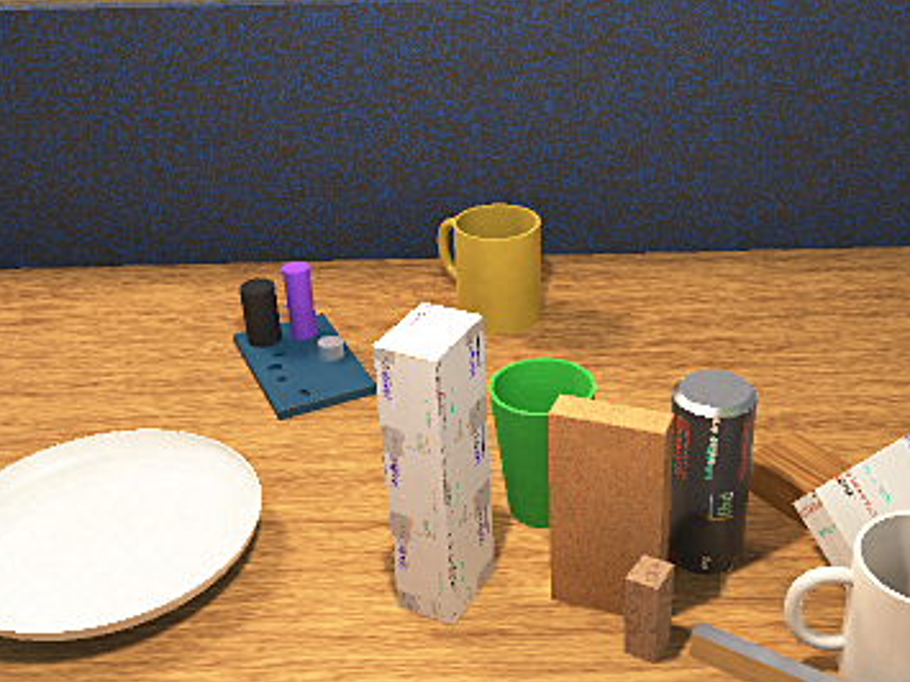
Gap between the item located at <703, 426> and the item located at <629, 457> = 1.2 inches
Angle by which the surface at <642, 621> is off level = 90°
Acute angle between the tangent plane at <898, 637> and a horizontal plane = 90°
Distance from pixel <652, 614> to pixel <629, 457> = 3.7 inches
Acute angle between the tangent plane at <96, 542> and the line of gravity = 90°
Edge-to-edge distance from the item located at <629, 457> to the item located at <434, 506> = 1.8 inches
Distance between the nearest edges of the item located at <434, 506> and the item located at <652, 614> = 4.2 inches
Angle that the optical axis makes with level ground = 30°
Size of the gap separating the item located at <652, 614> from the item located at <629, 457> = 0.3 inches
